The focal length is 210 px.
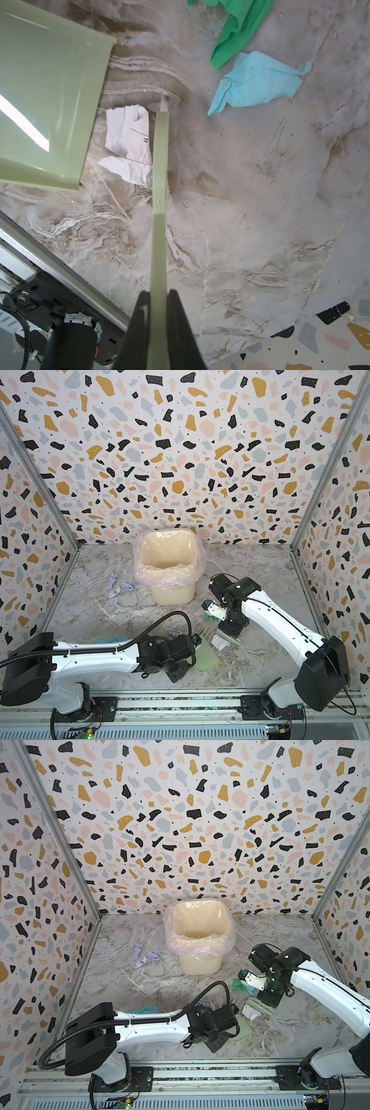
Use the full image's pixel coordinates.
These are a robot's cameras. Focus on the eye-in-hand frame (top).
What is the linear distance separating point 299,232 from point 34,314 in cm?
35.3

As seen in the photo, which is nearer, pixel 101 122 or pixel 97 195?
pixel 101 122

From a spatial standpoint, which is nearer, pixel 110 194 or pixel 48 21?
pixel 48 21

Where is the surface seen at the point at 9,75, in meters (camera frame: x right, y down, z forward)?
(-0.139, -0.081, 0.147)

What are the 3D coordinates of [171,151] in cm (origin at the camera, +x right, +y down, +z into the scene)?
(-1.5, -3.1, 20.8)

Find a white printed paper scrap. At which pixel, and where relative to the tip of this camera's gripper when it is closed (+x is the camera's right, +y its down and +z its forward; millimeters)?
(128, 134), offset (-40, -94, 95)

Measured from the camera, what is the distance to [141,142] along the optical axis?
193mm

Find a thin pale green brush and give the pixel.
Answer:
[160, 192]

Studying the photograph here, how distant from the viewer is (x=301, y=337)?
16.98 inches

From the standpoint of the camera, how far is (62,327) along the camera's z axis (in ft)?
0.846

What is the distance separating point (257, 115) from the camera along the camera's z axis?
21.1cm

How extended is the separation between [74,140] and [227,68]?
0.496 ft

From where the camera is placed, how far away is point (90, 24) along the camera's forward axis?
0.494ft

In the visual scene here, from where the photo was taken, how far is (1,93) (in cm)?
15.0

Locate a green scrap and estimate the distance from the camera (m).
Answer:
(235, 31), 0.155 m

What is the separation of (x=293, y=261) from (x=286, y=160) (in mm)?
150

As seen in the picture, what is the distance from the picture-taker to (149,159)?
0.202m

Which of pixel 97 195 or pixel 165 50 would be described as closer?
pixel 165 50

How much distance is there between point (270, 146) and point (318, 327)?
389mm

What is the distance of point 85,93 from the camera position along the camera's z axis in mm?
169

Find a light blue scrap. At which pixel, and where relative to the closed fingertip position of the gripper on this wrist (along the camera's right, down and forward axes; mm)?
(257,83), offset (71, -126, 81)
